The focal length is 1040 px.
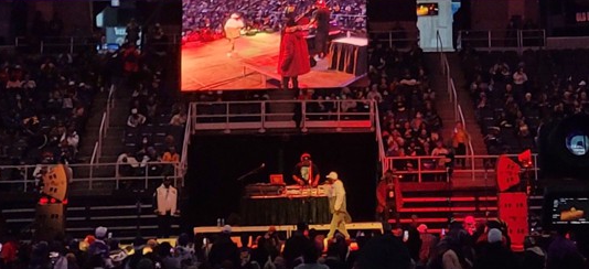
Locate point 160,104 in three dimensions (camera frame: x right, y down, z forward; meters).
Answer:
(-3.36, -0.76, 26.12)

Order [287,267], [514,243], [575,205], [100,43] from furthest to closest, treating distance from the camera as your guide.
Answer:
1. [100,43]
2. [514,243]
3. [287,267]
4. [575,205]

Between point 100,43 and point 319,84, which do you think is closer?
point 319,84

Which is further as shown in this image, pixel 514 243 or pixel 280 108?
pixel 280 108

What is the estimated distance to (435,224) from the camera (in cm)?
2158

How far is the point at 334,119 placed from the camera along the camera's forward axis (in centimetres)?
2552

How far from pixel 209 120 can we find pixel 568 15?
1314 cm

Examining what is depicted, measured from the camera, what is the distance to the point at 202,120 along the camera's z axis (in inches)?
1025

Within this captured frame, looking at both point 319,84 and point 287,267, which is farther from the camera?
point 319,84

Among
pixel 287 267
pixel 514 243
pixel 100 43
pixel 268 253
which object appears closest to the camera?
pixel 287 267

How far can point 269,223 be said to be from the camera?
66.5ft

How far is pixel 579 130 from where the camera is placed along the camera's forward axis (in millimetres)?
5258

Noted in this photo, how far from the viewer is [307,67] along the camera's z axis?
25.2 meters

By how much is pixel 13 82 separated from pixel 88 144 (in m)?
2.97

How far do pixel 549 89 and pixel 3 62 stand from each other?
1450 centimetres

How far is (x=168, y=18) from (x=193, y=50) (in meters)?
6.70

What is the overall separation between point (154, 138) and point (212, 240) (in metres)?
10.2

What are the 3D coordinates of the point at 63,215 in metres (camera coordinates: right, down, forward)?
(-4.20, 1.47, 18.97)

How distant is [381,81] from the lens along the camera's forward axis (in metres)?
26.8

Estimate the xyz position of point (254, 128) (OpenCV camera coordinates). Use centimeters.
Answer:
(-94, -14, 2436)

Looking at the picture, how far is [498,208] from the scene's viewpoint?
20.2 metres

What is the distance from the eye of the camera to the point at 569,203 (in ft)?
17.7

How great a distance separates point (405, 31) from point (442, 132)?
656cm
